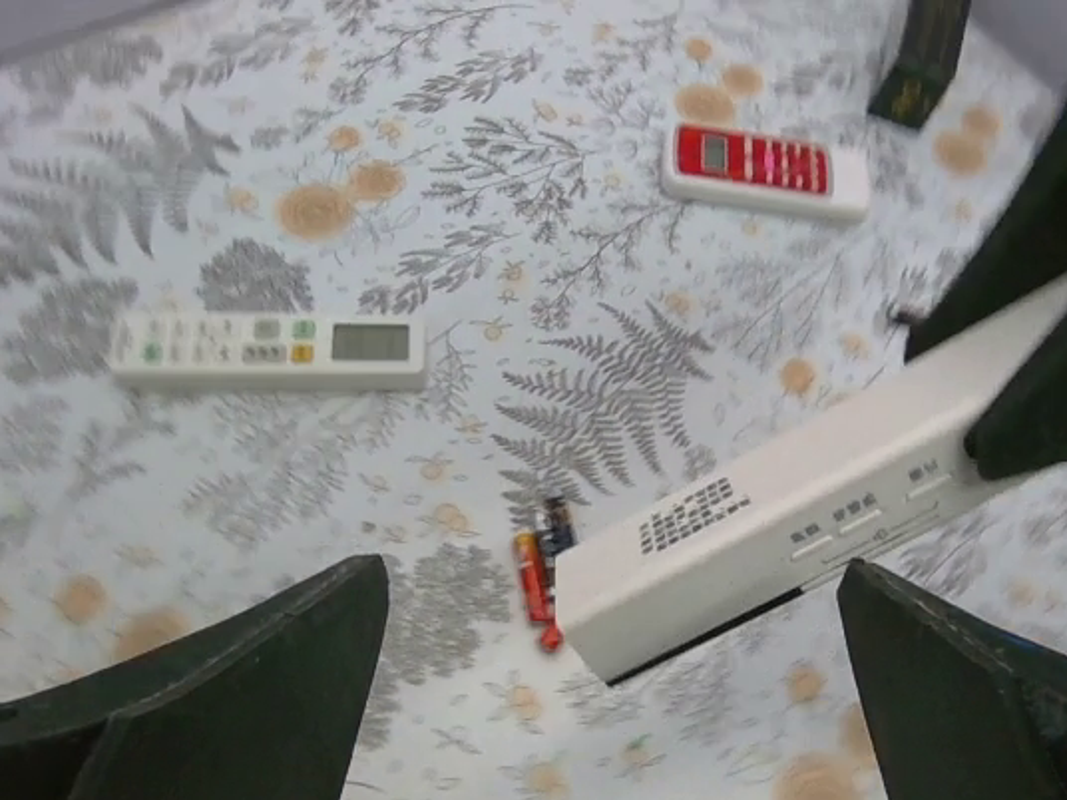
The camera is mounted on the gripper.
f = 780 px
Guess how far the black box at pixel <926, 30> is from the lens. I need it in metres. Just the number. 0.510
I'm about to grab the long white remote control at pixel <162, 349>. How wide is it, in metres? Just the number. 0.038
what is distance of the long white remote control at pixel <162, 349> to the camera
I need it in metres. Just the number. 0.375
